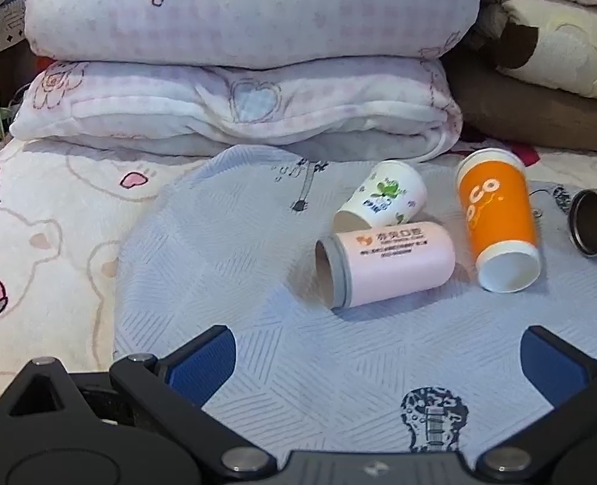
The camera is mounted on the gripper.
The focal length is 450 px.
How far are the orange cup at 499,221 and the surface at 411,382 from each other?
It's about 170 mm.
How far from the camera would you say the surface at 291,365 is?
Close to 334 mm.
Find the small white cup and give the pixel.
382,202
Where in the image do you see a pink cup, and how far from the camera (in millimetres)?
385,264, 351 mm
Locate the pale blue cloth with one point.
247,287
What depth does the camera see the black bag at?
I can't see the black bag here.
